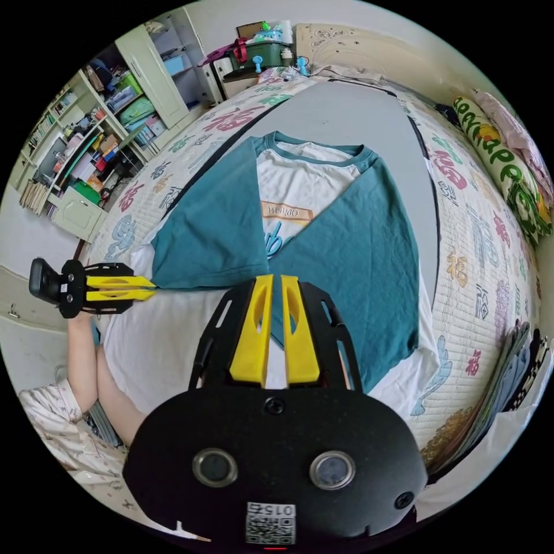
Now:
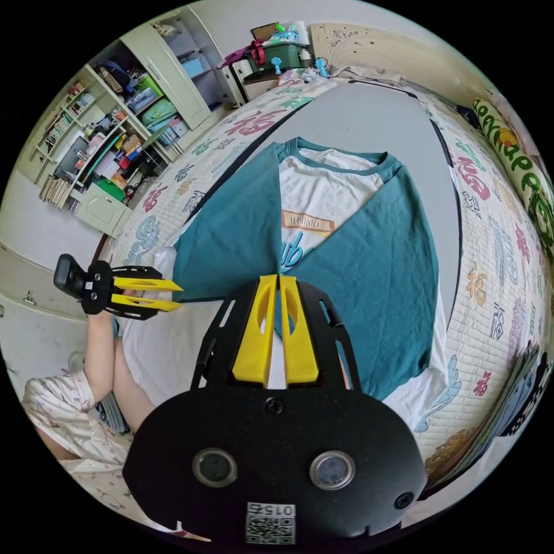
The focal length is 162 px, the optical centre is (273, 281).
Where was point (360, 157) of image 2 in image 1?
[337, 149]
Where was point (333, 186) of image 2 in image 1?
[311, 177]
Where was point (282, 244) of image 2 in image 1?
[262, 234]
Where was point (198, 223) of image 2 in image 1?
[174, 217]
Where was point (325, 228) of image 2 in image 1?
[304, 217]
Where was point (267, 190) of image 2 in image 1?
[244, 181]
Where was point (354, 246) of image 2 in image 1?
[333, 233]
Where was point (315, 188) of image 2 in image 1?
[293, 179]
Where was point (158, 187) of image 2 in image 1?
[135, 185]
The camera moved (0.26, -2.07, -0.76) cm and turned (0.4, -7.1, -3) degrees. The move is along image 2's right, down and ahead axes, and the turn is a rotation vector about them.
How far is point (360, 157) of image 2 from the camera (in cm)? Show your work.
Same point in image 1: (337, 149)
Lens distortion: too large to triangulate
Estimated depth ≈ 39.5 cm
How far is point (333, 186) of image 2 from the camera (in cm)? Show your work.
Same point in image 1: (311, 177)
Lens distortion: too large to triangulate
Estimated depth ≈ 39.7 cm
